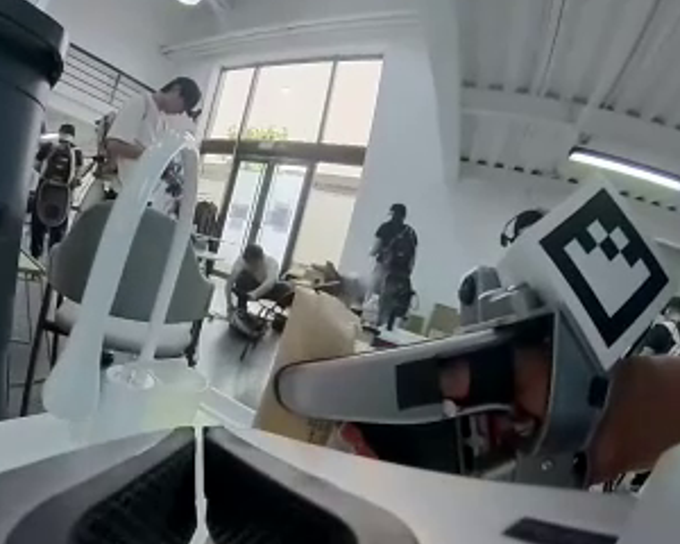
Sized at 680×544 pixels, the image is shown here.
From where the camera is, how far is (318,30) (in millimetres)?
4766

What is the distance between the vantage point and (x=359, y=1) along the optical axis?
14.182ft

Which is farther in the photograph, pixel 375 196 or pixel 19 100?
pixel 375 196

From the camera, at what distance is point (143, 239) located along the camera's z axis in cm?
64.6

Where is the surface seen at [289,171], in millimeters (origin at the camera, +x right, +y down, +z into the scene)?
(-744, -1605, 5355)

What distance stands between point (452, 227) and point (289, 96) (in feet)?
10.762

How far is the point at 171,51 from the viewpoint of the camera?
17.121 feet

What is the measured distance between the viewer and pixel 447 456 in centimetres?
19.8

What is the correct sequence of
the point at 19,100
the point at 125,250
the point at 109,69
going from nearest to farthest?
the point at 125,250 < the point at 19,100 < the point at 109,69

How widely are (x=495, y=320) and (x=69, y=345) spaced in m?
0.198

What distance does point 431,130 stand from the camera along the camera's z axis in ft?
14.951

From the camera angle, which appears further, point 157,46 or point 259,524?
point 157,46

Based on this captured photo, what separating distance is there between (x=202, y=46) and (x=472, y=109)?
16.250ft

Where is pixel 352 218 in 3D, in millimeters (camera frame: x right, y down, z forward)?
(185, -723, 4854)

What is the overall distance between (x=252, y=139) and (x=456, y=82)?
3885 millimetres

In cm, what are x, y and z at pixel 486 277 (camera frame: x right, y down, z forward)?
(8.2, 0.3, 20.3)

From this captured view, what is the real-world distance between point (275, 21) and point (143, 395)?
600.2 cm

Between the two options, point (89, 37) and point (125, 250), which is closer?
point (125, 250)

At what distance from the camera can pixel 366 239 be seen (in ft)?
15.696

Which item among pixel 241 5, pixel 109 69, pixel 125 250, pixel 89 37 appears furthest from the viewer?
pixel 241 5

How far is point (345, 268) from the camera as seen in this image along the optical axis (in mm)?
4849

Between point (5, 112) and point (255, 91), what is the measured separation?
606.6 cm

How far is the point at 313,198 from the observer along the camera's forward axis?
17.192ft
